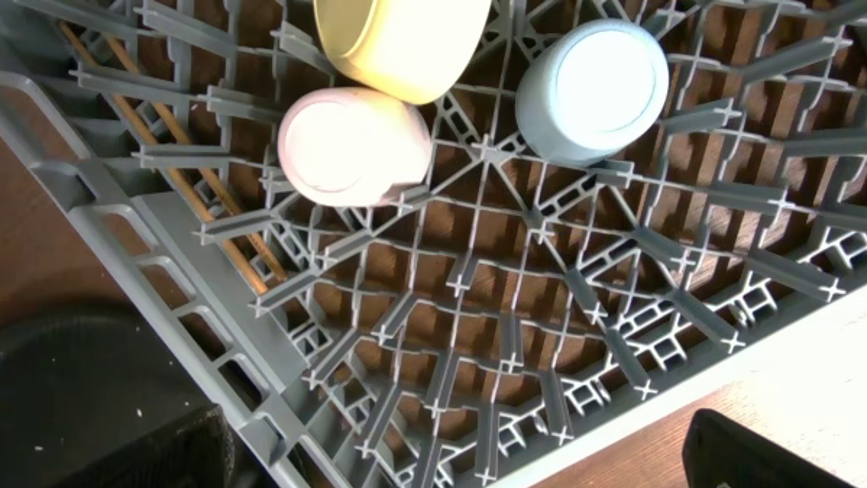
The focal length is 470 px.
How much reach is still needed along the approach axis to get level with the grey plastic dishwasher rack at <317, 413>? Give it in cm.
=> 19.1 centimetres
need to line the fingers up with the grey plastic dishwasher rack at <317, 413>, which way, left or right?
=> left
